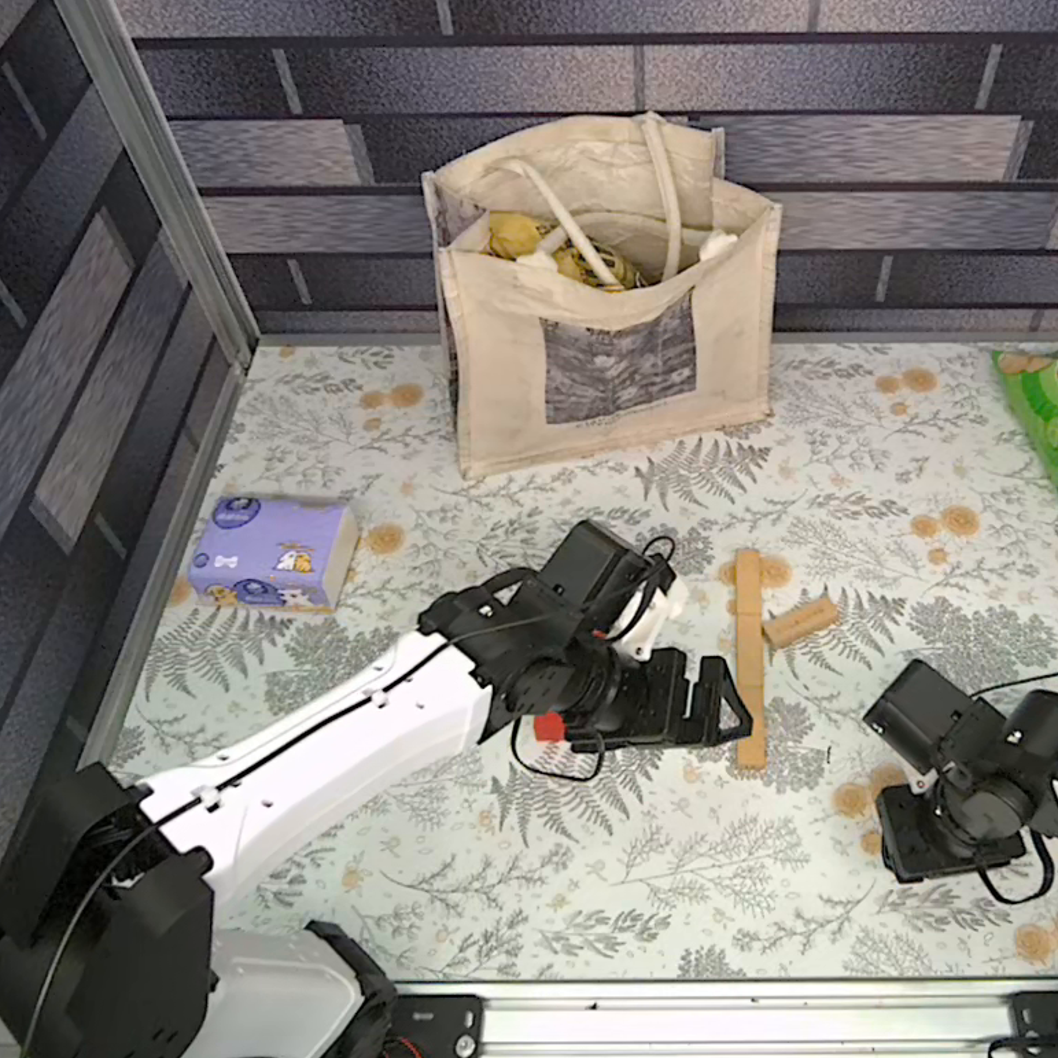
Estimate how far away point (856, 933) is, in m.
0.81
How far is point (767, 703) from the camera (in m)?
0.94
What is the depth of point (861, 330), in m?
1.28
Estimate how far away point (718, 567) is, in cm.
102.8
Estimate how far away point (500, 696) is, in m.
0.58
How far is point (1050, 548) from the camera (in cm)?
104.9
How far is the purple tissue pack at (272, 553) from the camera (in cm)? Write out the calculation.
Endpoints: (268, 607), (277, 499)
Physical size ≈ 10.7 cm
Size in the image = √((277 − 268)² + (607 − 499)²) = 108 px
Focal length ≈ 1000 px
Depth = focal length × physical size ÷ size in the image = 1000 × 10.7 ÷ 108 = 99.1 cm
